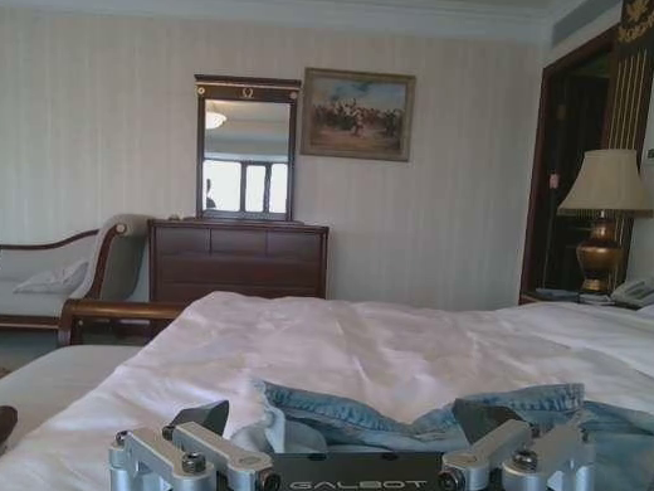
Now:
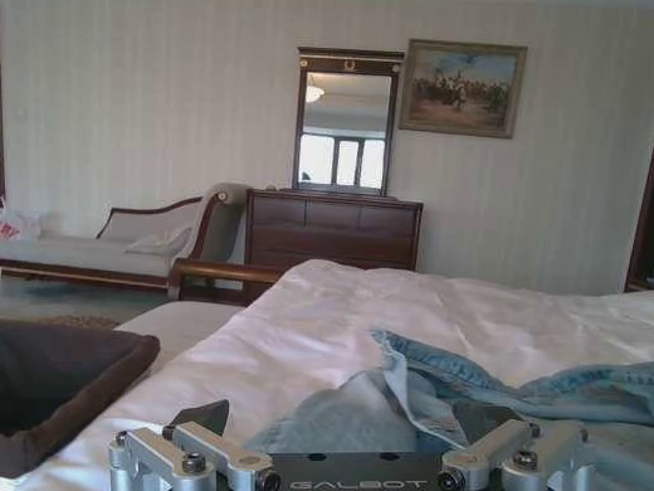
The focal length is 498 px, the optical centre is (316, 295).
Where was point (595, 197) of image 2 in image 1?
[487, 214]
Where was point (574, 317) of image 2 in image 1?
[470, 335]
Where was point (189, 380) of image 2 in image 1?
[45, 458]
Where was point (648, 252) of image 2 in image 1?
[536, 263]
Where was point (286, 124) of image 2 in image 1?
[186, 151]
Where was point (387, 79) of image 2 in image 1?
[286, 106]
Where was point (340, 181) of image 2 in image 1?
[247, 207]
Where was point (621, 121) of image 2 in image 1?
[504, 144]
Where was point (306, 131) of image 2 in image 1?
[210, 157]
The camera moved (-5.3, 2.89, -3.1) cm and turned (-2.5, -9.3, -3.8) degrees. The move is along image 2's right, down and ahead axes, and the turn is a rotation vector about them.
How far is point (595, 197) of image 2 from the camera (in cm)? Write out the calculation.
In image 1: (487, 214)
Lens distortion: small
Corrected for the turn = (487, 214) rotated by (2.5, 9.3, 3.8) degrees = (592, 200)
Disparity in x = 592 - 595 = -3 px, too small to triangulate
Depth: about 357.1 cm
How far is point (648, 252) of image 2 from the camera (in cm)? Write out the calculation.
In image 1: (536, 263)
Lens distortion: small
Corrected for the turn = (536, 263) rotated by (2.5, 9.3, 3.8) degrees = (645, 256)
Disparity in y = 256 - 252 = 4 px, too small to triangulate
Depth: about 348.0 cm
